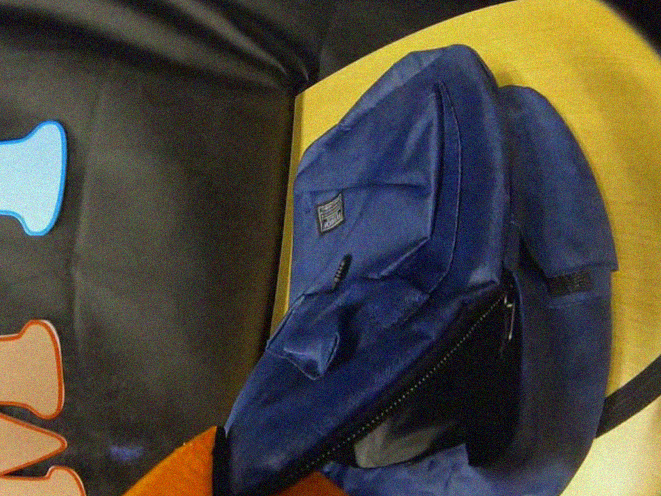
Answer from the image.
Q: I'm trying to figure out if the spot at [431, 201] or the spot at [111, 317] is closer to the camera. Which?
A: The spot at [431, 201].
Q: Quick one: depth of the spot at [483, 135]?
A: 7.7 inches.
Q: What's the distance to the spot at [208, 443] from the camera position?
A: 3.9 inches.
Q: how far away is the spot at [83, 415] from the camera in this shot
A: 13.3 inches.
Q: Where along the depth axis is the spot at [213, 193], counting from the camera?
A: 18.6 inches.
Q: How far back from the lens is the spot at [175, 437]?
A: 16.7 inches.
